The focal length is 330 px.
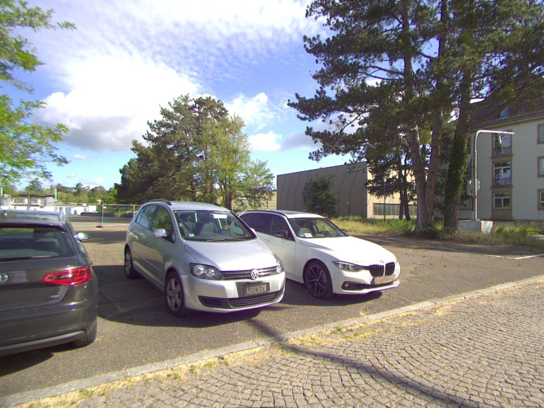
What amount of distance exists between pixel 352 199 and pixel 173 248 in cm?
5733

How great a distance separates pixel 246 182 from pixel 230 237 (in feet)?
124

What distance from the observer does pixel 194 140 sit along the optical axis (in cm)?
4912

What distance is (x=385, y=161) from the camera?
1661 inches

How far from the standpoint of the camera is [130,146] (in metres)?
46.5

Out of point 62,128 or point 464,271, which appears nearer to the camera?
point 464,271

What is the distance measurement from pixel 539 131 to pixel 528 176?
335 inches

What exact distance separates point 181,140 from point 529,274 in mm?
45012

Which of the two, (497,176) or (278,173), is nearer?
(497,176)

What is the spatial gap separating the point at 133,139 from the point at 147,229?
144ft

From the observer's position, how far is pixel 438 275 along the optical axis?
7921 mm

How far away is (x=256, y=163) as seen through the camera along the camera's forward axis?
43.8 metres

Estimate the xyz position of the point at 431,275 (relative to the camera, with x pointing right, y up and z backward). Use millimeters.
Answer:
(3706, -1616, -7902)

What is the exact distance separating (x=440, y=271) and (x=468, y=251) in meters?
4.63

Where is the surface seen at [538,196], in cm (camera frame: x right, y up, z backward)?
(3111, 90, -4000)

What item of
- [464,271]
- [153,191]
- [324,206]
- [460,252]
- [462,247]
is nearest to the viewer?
[464,271]

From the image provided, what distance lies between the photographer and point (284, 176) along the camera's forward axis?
77088mm

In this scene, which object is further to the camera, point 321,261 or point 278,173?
point 278,173

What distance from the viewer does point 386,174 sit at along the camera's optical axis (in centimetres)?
4592

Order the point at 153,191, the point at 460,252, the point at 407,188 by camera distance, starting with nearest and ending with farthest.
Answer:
the point at 460,252
the point at 407,188
the point at 153,191

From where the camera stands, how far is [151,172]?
143ft

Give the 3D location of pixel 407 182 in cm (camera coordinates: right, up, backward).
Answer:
(1616, 244, -4037)

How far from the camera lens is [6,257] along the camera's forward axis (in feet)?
9.39
